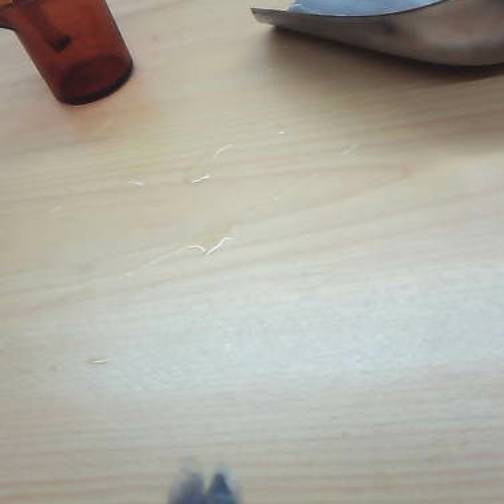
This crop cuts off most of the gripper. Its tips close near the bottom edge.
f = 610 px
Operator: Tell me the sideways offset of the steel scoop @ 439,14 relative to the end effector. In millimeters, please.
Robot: 72 millimeters to the right.
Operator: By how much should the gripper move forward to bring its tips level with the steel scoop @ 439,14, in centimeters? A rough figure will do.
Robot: Around 19 centimeters.
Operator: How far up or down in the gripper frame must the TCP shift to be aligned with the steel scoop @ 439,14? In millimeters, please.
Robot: 36 millimeters up.
